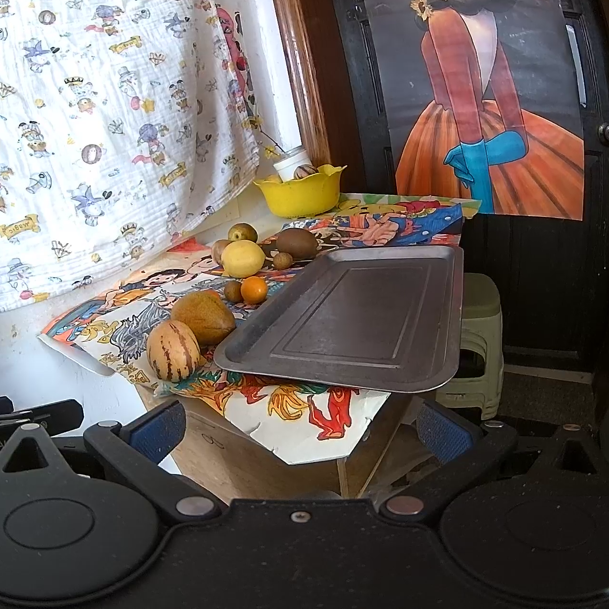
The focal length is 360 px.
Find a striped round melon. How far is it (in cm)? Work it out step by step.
Position in the image: (173, 346)
Opposite edges: (158, 324), (187, 377)
Apparent size = sqrt((187 - 158)^2 + (377 - 324)^2) = 60 px
Real size: about 5.2 cm
Distance = focal length * real size / apparent size = 360 * 5.2 / 60 = 31.2 cm
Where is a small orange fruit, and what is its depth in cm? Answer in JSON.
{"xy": [253, 287], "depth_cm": 41.7}
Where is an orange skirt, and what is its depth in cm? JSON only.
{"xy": [540, 184], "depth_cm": 79.7}
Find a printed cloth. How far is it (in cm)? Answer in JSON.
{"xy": [82, 126], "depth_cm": 43.3}
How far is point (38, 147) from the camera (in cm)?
38.4
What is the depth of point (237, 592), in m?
0.036
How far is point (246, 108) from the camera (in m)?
0.747
